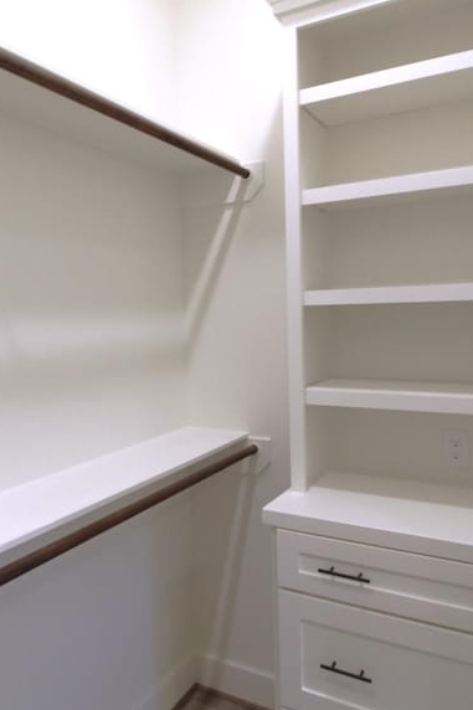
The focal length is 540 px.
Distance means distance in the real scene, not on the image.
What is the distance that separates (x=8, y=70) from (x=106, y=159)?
0.68m

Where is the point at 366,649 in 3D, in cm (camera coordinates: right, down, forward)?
(32, 72, 137)

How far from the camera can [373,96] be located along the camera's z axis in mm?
1494

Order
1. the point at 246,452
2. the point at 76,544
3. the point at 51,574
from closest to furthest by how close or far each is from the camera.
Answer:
the point at 76,544
the point at 51,574
the point at 246,452

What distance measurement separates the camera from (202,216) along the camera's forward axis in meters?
2.03

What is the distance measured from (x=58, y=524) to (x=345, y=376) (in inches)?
39.1

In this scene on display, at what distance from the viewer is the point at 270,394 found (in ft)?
6.40

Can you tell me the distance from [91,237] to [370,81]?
0.92m

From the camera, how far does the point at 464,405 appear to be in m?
1.35

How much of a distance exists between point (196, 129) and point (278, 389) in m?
1.04

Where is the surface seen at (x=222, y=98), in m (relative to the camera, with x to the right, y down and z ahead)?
(-0.05, -0.95, 1.97)

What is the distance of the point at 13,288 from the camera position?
1400mm

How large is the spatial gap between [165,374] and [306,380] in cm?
62

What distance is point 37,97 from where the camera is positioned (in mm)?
1246

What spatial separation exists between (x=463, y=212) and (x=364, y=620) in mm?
1142

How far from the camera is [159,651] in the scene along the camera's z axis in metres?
1.98

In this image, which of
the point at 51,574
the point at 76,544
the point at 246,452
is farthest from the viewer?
the point at 246,452

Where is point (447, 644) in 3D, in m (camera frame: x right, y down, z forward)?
(0.48, 0.66, 1.27)

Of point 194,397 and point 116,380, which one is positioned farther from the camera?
point 194,397

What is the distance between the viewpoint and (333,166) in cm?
175

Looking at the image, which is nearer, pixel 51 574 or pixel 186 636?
pixel 51 574

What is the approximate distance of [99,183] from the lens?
5.50 ft
